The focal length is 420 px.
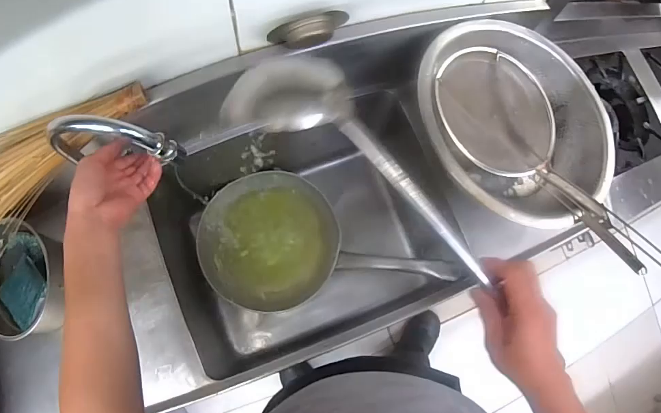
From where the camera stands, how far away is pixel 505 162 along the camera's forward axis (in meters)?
0.621

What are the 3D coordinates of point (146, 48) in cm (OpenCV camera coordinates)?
(-24.6, -21.2, 49.7)

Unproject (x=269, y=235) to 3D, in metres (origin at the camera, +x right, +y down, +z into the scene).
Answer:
(-0.124, 0.059, 0.856)

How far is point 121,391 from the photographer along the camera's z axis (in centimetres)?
33.1

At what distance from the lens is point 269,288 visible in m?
0.851

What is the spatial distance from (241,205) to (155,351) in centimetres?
35.9

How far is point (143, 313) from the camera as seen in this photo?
0.589 m

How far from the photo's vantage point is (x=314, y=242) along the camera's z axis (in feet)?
2.820

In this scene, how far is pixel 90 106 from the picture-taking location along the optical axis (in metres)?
0.466

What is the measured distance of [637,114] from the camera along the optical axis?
850 millimetres

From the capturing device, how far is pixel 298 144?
91.3 cm

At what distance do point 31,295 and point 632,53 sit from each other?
1435mm

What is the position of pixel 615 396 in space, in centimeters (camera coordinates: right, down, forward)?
(118.1, 78.2, 133.5)

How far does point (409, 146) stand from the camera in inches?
29.40
